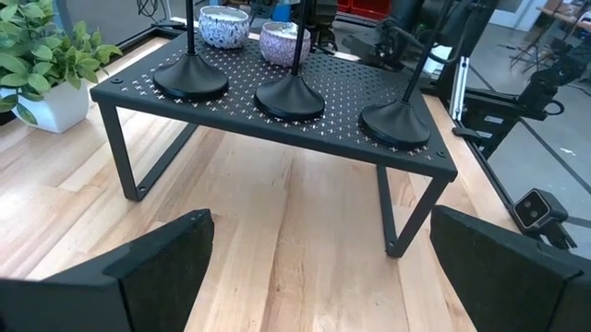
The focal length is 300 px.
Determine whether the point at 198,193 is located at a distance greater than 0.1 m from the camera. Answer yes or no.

yes

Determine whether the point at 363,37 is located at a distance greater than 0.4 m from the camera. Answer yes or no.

yes

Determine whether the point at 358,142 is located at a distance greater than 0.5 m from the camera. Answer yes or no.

no

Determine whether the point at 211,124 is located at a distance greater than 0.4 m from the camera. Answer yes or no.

no

